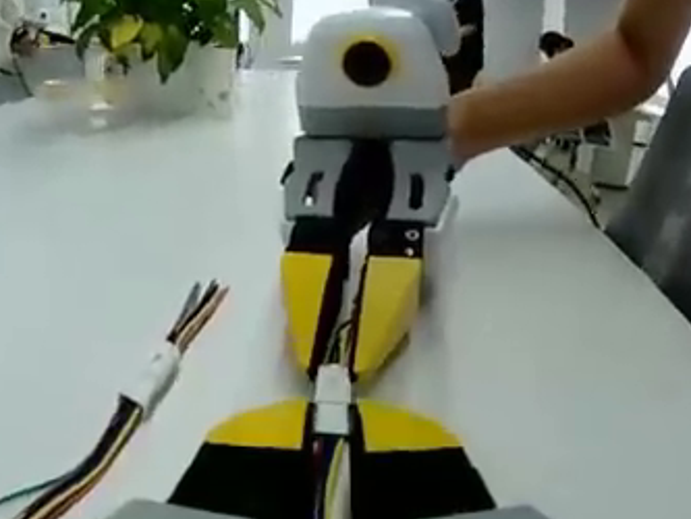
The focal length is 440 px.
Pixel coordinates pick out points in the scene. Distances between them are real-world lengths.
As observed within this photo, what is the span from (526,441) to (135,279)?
21.0 cm

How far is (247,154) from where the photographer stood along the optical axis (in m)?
0.476

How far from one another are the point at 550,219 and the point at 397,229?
0.762ft

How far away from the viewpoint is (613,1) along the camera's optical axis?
11.867 feet

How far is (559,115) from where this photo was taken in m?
0.304

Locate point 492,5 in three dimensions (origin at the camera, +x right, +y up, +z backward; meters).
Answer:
(1.772, 2.936, -4.329)

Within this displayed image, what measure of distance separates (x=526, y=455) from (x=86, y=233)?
29.3 centimetres

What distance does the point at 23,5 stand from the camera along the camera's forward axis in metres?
0.897

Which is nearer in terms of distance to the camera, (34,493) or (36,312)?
(34,493)

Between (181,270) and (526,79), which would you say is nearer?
(181,270)

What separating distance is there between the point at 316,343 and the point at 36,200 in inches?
12.47

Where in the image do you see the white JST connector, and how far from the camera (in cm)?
[333,397], 13.1 cm

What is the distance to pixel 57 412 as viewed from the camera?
135 millimetres

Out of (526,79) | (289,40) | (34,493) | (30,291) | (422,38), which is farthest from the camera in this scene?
(289,40)

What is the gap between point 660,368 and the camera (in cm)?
17.4

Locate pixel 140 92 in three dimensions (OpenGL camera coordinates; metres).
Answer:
(-0.328, 0.255, -0.603)

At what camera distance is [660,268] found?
25.8cm

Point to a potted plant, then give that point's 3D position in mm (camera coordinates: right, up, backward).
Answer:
(169,5), at (-270, 375, -542)

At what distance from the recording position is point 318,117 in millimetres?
209
